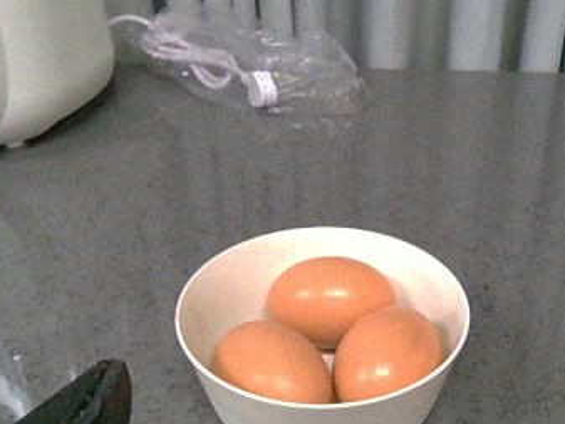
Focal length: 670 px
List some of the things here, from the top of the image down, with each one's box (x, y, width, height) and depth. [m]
clear plastic bag: [112, 3, 257, 113]; 0.653 m
white cable: [109, 13, 141, 76]; 0.658 m
brown egg: [267, 256, 129, 93]; 0.294 m
brown egg: [332, 305, 111, 97]; 0.256 m
brown egg: [210, 320, 122, 84]; 0.254 m

